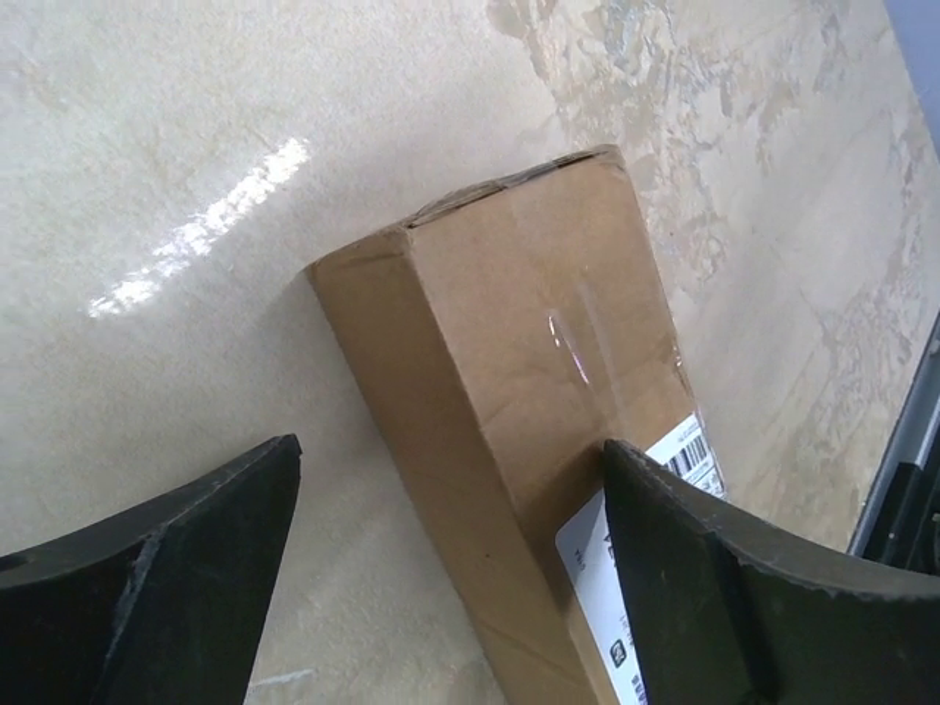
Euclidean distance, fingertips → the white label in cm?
about 4.1 centimetres

